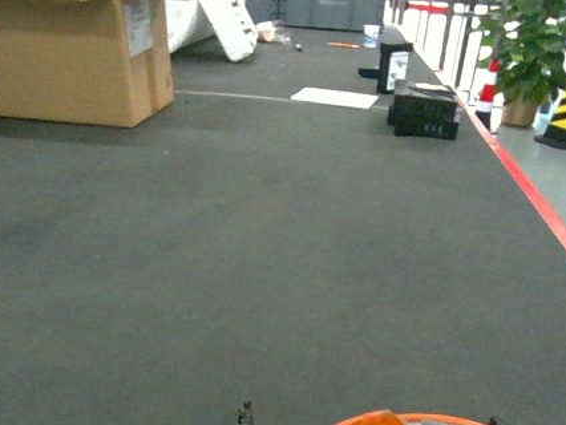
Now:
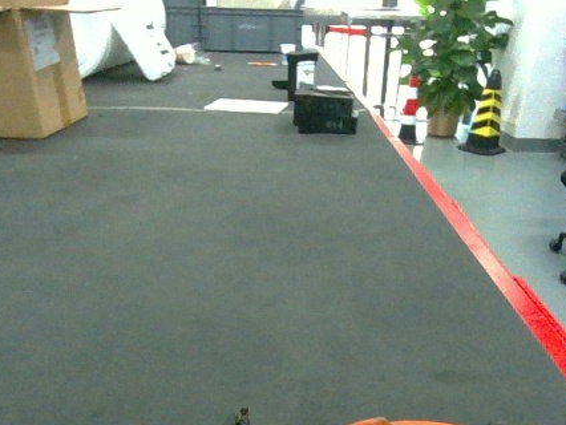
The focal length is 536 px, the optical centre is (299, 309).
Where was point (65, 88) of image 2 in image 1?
[155, 74]
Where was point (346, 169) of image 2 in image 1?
[449, 183]
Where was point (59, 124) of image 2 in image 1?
[147, 111]
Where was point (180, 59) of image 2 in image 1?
[260, 36]
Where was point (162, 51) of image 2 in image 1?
[245, 29]
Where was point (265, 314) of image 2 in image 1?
[386, 368]
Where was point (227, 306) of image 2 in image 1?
[345, 354]
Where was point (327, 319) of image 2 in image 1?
[455, 381]
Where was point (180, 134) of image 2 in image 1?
[269, 130]
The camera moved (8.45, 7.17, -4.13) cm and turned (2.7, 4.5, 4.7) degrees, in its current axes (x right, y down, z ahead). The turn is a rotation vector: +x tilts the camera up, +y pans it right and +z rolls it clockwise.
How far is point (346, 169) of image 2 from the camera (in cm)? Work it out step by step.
In image 1: (449, 183)
Lens distortion: small
With the camera's turn undone = (449, 183) rotated by (-2.7, -4.5, -4.7) degrees = (394, 202)
Shift in x = 394 − 346 = 48 px
Pixels from centre = 394 − 299 = 95 px
Depth = (focal length × move right − pixels from centre × move ahead) ÷ shift = (536 × 8.45 − 95 × (-4.13)) ÷ 48 = (4529.2 − (-392.35)) ÷ 48 = 4921.55 ÷ 48 = 102.5 cm
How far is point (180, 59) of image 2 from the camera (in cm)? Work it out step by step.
In image 1: (260, 36)
Lens distortion: small
With the camera's turn undone = (260, 36) rotated by (-2.7, -4.5, -4.7) degrees = (198, 70)
Shift in x = 198 − 180 = 18 px
Pixels from centre = 198 − 299 = -101 px
Depth = (focal length × move right − pixels from centre × move ahead) ÷ shift = (536 × 8.45 − (-101) × (-4.13)) ÷ 18 = (4529.2 − 417.13) ÷ 18 = 4112.07 ÷ 18 = 228.4 cm
